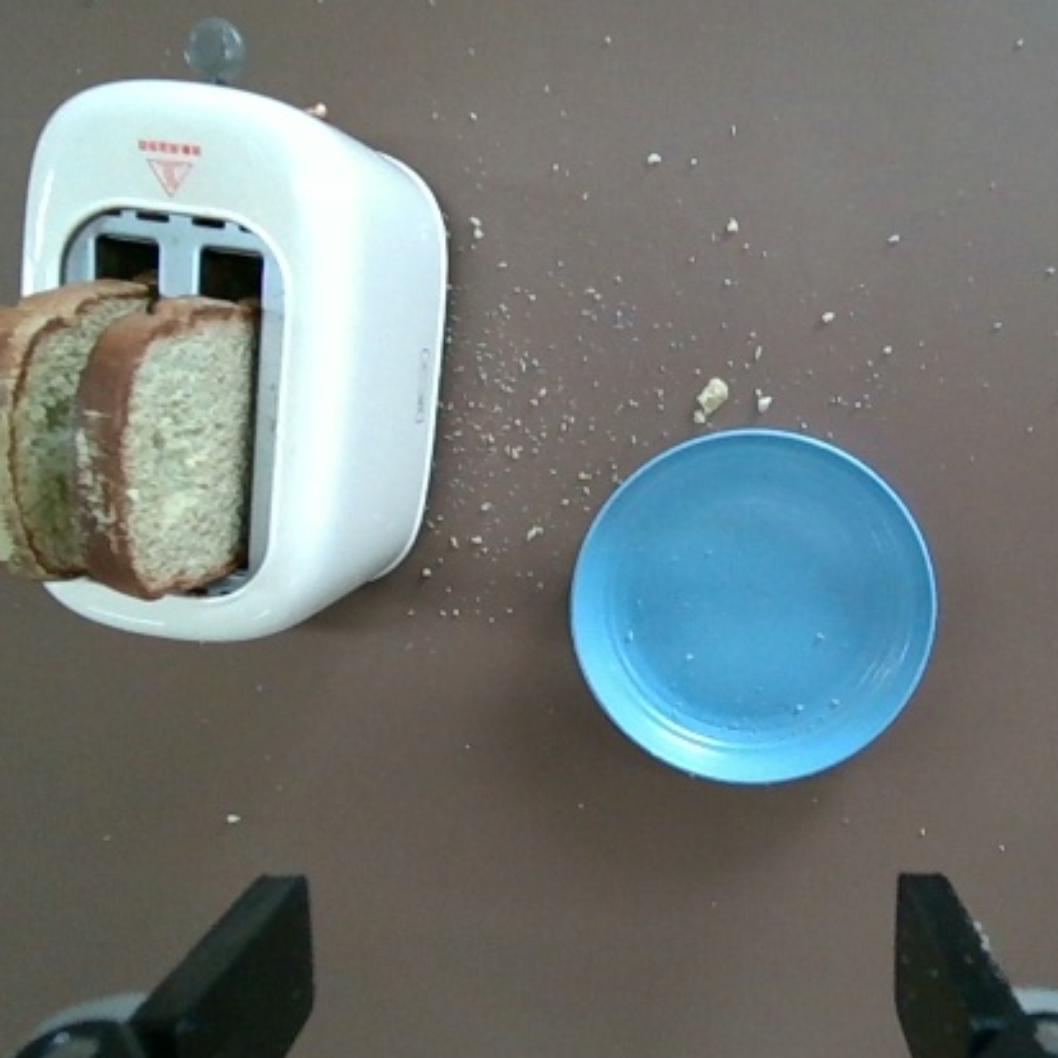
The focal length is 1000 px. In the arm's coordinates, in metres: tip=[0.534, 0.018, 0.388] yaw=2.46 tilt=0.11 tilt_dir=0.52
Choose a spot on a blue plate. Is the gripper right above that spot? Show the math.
Blue plate: pixel (754, 600)
Spot straight below the gripper: (677, 501)
Offset right in the picture ~ 0.041 m
Offset up in the picture ~ -0.058 m
Picture right, in the arm's axes = (cos(yaw), sin(yaw)) = (cos(2.46), sin(2.46)) = (-0.777, 0.630)
Picture up, in the arm's axes = (-sin(yaw), cos(yaw)) = (-0.630, -0.777)
Move = offset right * picture right + offset up * picture up = 0.041 * (-0.777, 0.630) + (-0.058) * (-0.630, -0.777) = (0.005, 0.071) m
Target = tip + move = (0.534, 0.018) + (0.005, 0.071) = (0.539, 0.089) m
Distance to move = sqrt(0.005**2 + 0.071**2) = 0.071 m
Lined up (within 0.02 m)? 0.071 >= 0.02, so no
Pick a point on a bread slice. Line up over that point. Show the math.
Bread slice: pixel (167, 400)
Spot straight below the gripper: (677, 501)
Offset right in the picture ~ -0.169 m
Offset up in the picture ~ 0.072 m
Picture right, in the arm's axes = (cos(yaw), sin(yaw)) = (cos(2.46), sin(2.46)) = (-0.777, 0.630)
Picture up, in the arm's axes = (-sin(yaw), cos(yaw)) = (-0.630, -0.777)
Move = offset right * picture right + offset up * picture up = -0.169 * (-0.777, 0.630) + 0.072 * (-0.630, -0.777) = (0.086, -0.162) m
Target = tip + move = (0.534, 0.018) + (0.086, -0.162) = (0.620, -0.144) m
Distance to move = sqrt(0.086**2 + (-0.162)**2) = 0.183 m
Already lined up (within 0.02 m)? 0.183 >= 0.02, so no
